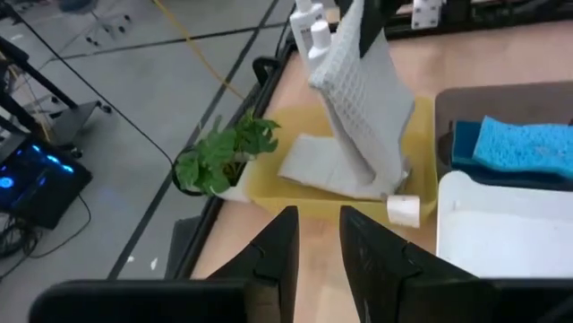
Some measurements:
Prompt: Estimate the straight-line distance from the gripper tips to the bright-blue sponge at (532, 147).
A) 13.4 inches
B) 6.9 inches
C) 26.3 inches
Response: A

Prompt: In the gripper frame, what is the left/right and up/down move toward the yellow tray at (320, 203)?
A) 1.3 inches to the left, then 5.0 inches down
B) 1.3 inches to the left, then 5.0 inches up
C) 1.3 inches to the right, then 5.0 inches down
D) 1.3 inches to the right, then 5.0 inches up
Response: C

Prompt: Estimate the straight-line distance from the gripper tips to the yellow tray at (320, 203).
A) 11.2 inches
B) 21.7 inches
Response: A

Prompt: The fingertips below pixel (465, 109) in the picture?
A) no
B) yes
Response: B

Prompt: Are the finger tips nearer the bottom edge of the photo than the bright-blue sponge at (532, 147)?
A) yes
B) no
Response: A

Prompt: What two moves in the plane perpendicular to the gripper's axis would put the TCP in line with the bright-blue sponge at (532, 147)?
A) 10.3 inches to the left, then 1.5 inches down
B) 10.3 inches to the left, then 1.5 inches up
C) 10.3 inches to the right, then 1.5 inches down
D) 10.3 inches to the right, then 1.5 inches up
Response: C

